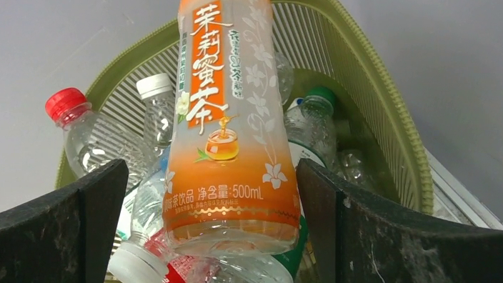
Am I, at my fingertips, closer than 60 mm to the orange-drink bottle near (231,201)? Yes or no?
yes

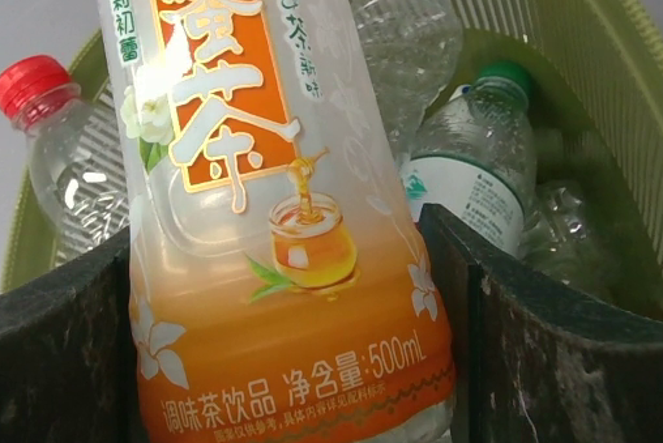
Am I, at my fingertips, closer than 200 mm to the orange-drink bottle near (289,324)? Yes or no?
yes

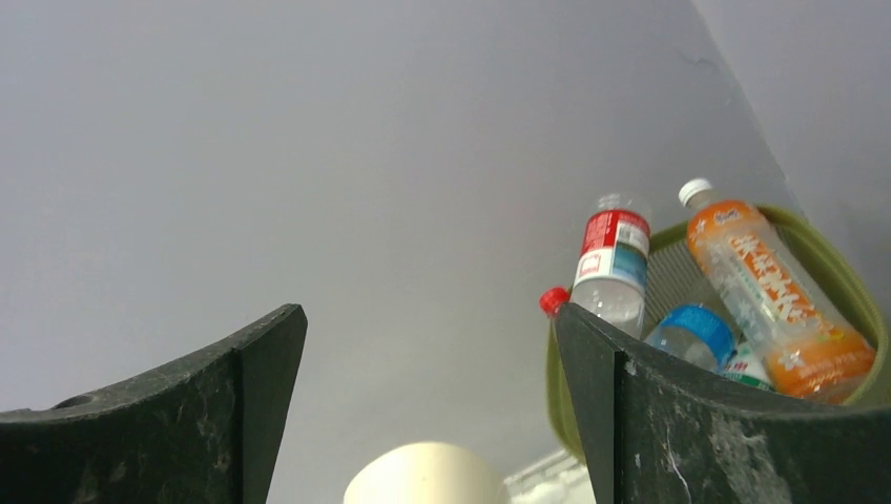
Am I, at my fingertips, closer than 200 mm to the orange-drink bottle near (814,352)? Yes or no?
no

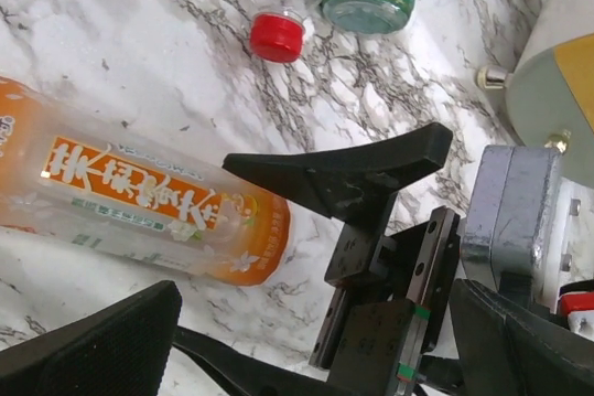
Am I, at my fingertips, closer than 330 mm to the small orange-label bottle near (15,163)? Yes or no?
yes

